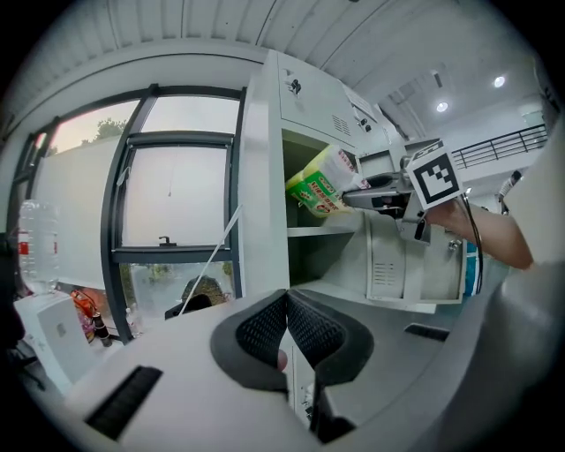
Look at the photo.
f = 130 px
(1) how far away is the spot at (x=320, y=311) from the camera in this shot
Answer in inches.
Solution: 2.8 inches.
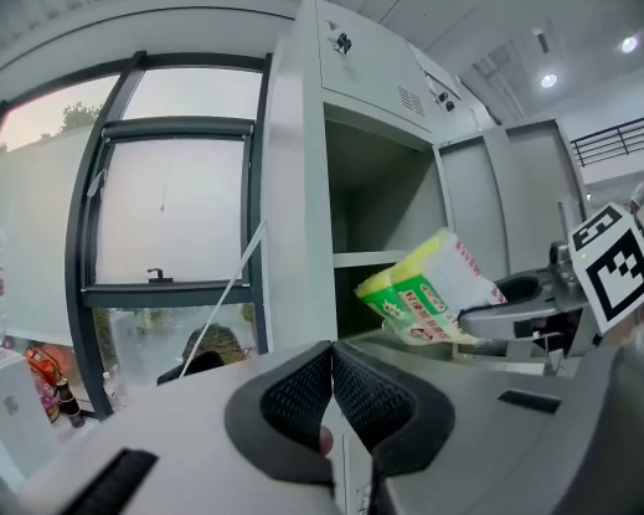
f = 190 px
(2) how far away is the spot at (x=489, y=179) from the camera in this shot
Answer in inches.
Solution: 9.5 inches.
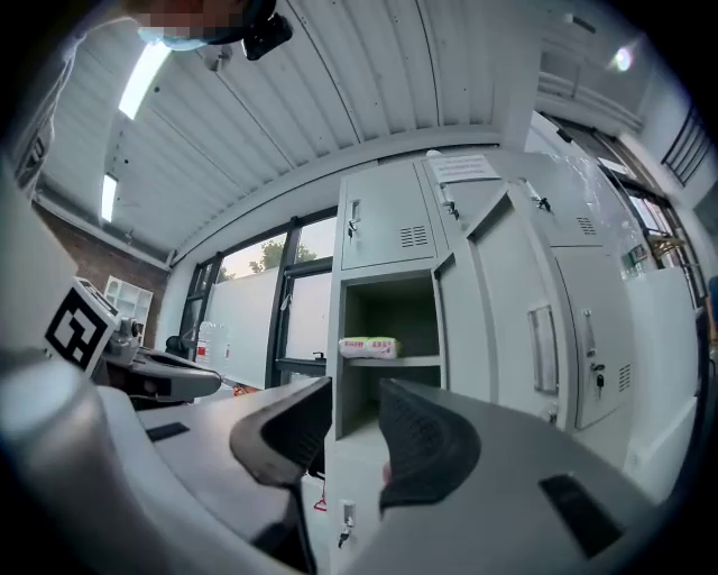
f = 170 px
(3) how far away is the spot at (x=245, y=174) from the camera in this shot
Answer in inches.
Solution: 57.1 inches.
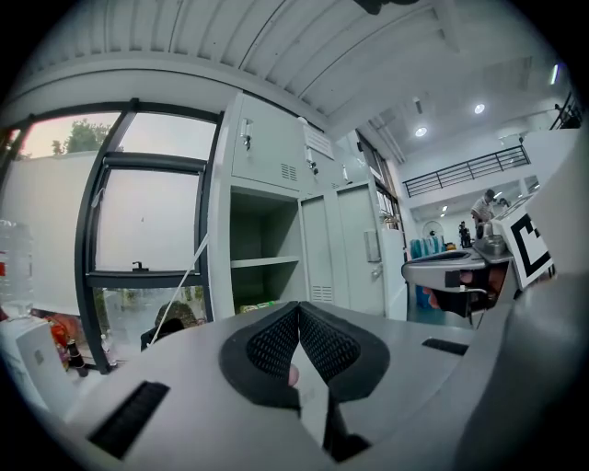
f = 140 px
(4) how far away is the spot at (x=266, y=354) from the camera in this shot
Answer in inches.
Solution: 2.5 inches.
